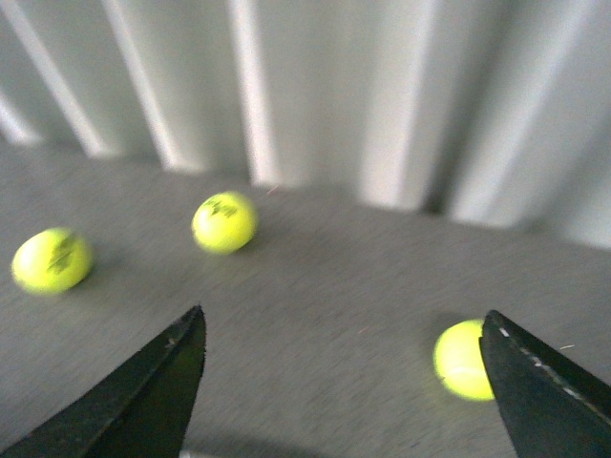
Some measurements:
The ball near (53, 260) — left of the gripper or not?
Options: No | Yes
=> Yes
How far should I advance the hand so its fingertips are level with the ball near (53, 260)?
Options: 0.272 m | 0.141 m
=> 0.272 m
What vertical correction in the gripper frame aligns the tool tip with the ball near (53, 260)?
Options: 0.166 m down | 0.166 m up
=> 0.166 m down
